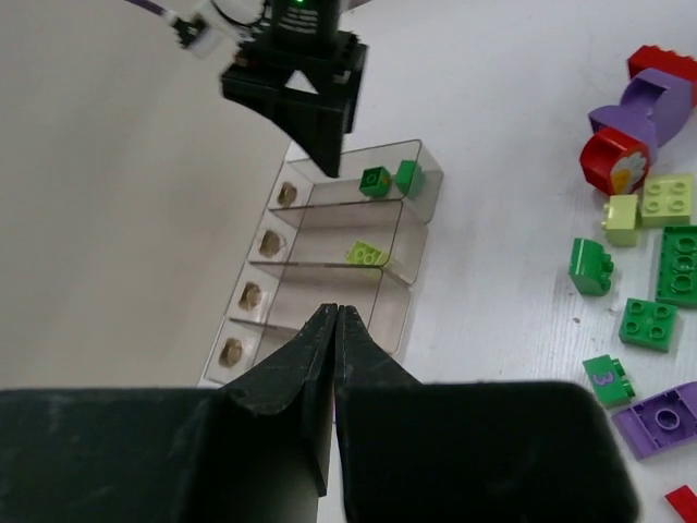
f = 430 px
How far away does the spot at pixel column 345, row 147 sit from the point where this was shot? Tell me briefly.
Answer: The spot at pixel column 345, row 147 sits about 64.6 centimeters away.
I need to know: is the spot at pixel column 330, row 320 nearer the camera than the spot at pixel column 451, row 228 is?
Answer: Yes
Which is nearer to us in this shot, the spot at pixel column 521, row 78 or the spot at pixel column 257, row 211? Tell me briefly.
Answer: Pretty sure it's the spot at pixel column 521, row 78.
Please report the distance between the lens and the spot at pixel column 252, row 226. Tell me briefly.
Answer: About 69.1 centimeters.
